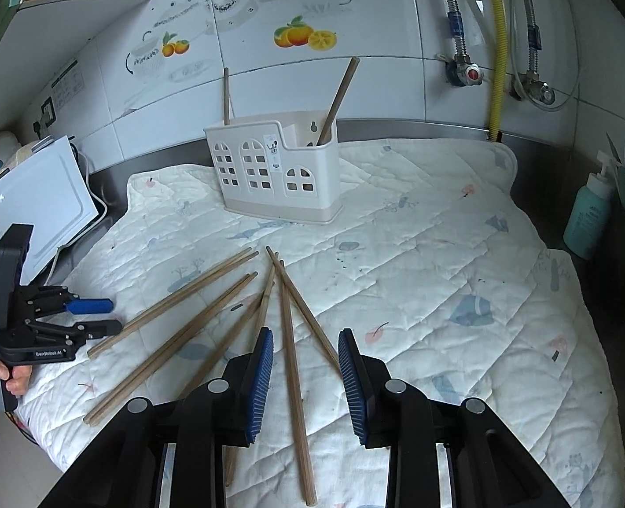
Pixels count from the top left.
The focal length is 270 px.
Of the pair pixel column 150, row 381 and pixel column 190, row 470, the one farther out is pixel column 150, row 381.
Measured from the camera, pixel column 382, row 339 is 207 millimeters away.
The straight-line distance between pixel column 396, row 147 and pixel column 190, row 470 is 437 millimeters.
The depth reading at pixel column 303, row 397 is 175 millimeters.
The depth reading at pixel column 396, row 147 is 387 millimeters.
